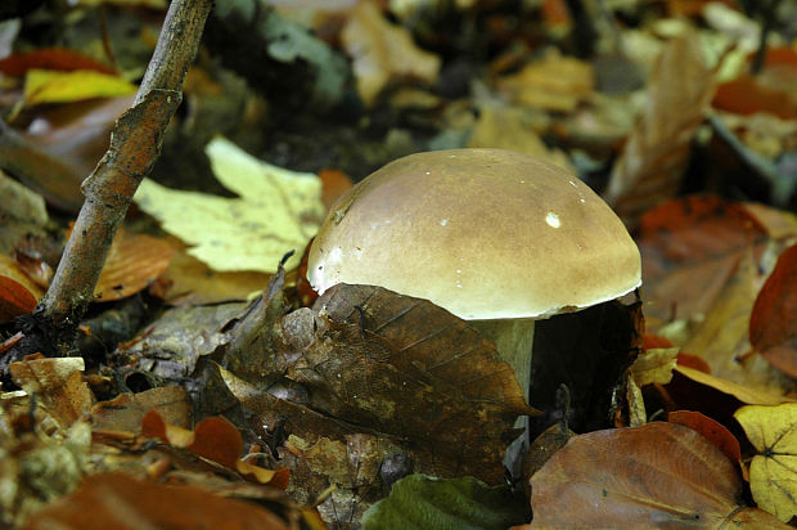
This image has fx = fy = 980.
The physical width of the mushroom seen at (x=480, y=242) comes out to 3.6 inches.
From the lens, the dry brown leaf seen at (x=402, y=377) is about 10.9 inches away.
